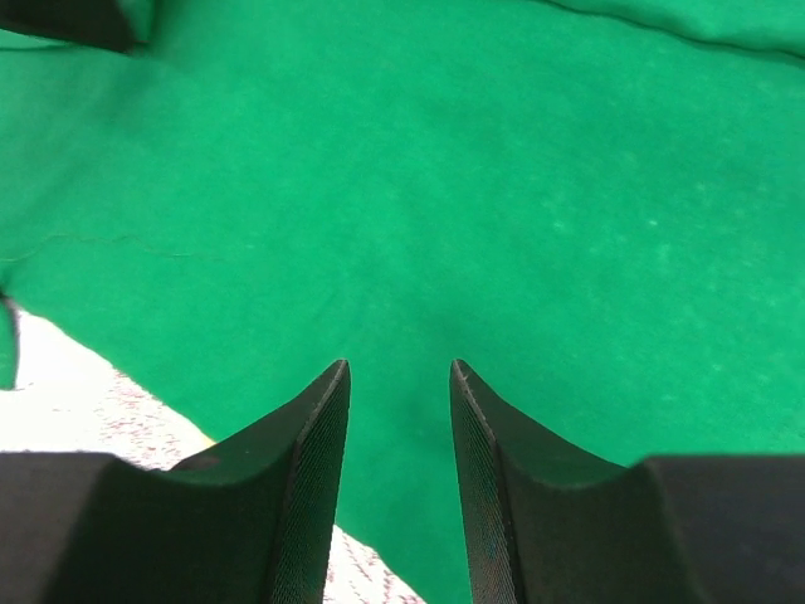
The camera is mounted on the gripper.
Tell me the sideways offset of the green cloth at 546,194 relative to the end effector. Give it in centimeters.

Just about 6.2 cm to the right.

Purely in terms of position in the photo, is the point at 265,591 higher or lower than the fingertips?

The point at 265,591 is lower in the photo.

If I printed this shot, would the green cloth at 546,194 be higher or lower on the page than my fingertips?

In the shot, the green cloth at 546,194 appears higher than the fingertips.

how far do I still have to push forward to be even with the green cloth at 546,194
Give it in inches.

3.5 in ahead.

